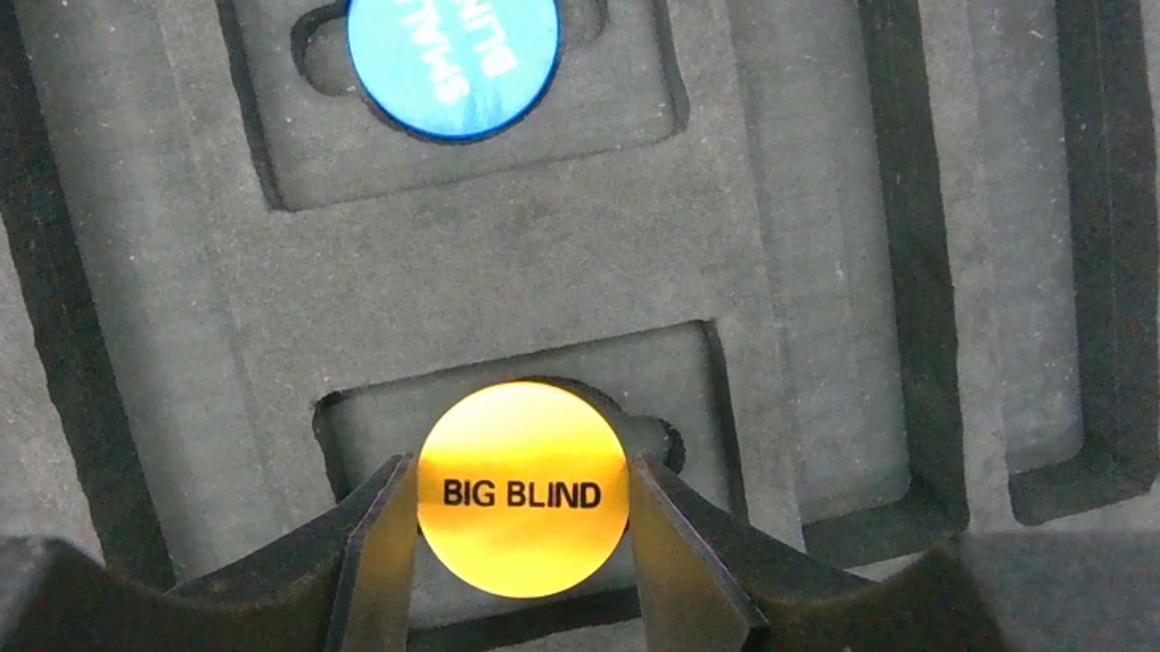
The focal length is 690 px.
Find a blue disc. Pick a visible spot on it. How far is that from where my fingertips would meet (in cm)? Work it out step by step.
Where the fingertips would meet: pixel (526, 468), depth ≈ 14.6 cm
Blue disc: pixel (452, 10), depth ≈ 15.8 cm
Forward = object depth - fingertip depth = 15.8 - 14.6 = 1.2 cm
Right of the fingertips ≈ -1.7 cm
Down from the fingertips ≈ -10.2 cm
Total distance = √(forward² + right² + down²) = √(1.2² + (-1.7)² + (-10.2)²) = 10.4 cm
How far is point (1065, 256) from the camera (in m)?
0.18
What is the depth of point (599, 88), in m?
0.16
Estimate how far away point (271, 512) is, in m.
0.18
